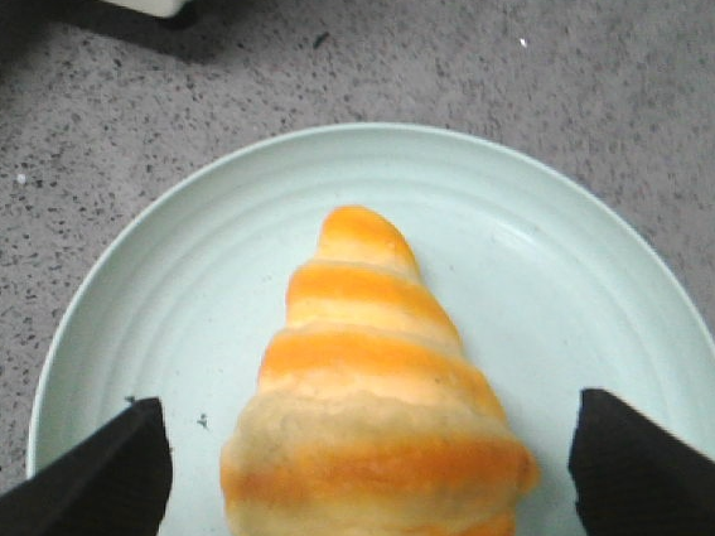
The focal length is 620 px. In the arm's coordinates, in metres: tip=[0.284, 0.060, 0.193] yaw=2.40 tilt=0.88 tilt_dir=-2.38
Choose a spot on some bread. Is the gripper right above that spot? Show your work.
Bread: at (376, 468)
Where the gripper would land: (371, 475)
Gap right in the picture ≈ 0.001 m
Gap up in the picture ≈ 0.001 m
Picture right, in the arm's axes = (cos(yaw), sin(yaw)) = (cos(2.40), sin(2.40)) = (-0.737, 0.675)
Picture up, in the arm's axes = (-sin(yaw), cos(yaw)) = (-0.675, -0.737)
Move = gap right × picture right + gap up × picture up = 0.001 × (-0.737, 0.675) + 0.001 × (-0.675, -0.737) = (-0.001, 0.000) m
New position = tip + move = (0.284, 0.060) + (-0.001, 0.000) = (0.283, 0.060) m
Distance to move = √((-0.001)² + 0.000²) = 0.001 m
Lined up (within 0.02 m)? 0.001 < 0.02, so yes
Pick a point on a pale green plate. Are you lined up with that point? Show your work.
Pale green plate: at (564, 304)
Where the gripper would land: (371, 475)
Gap right in the picture ≈ 0.074 m
Gap up in the picture ≈ 0.068 m
Picture right, in the arm's axes = (cos(yaw), sin(yaw)) = (cos(2.40), sin(2.40)) = (-0.737, 0.675)
Picture up, in the arm's axes = (-sin(yaw), cos(yaw)) = (-0.675, -0.737)
Move = gap right × picture right + gap up × picture up = 0.074 × (-0.737, 0.675) + 0.068 × (-0.675, -0.737) = (-0.100, 0.000) m
New position = tip + move = (0.284, 0.060) + (-0.100, 0.000) = (0.184, 0.060) m
Distance to move = √((-0.100)² + 0.000²) = 0.100 m
Lined up (within 0.02 m)? 0.100 ≥ 0.02, so no
